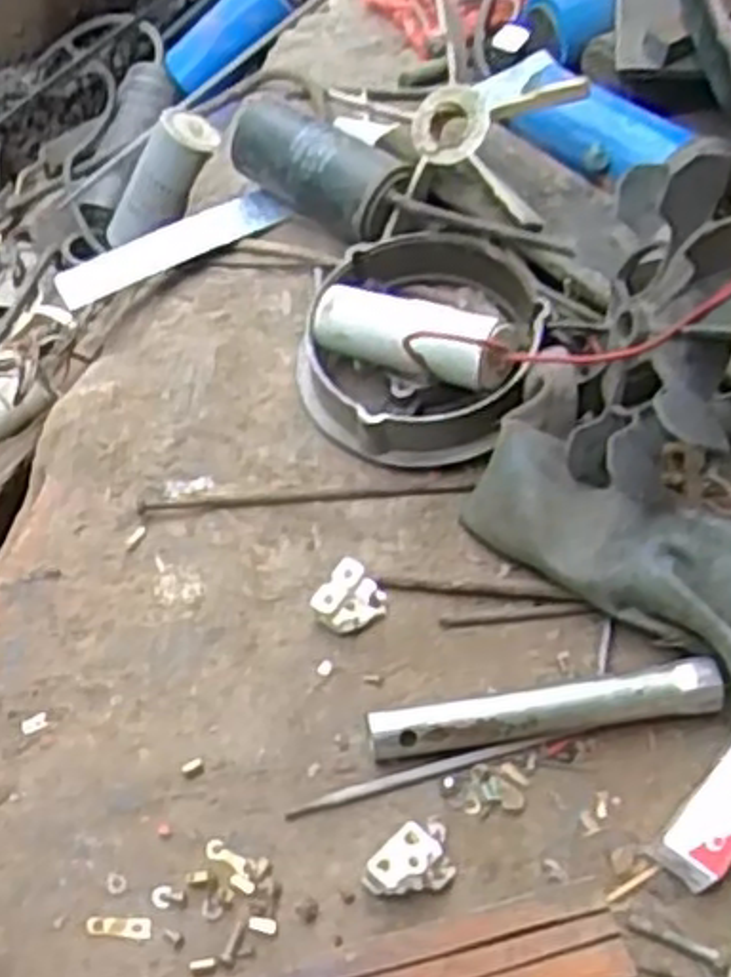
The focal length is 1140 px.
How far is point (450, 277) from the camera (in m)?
0.569
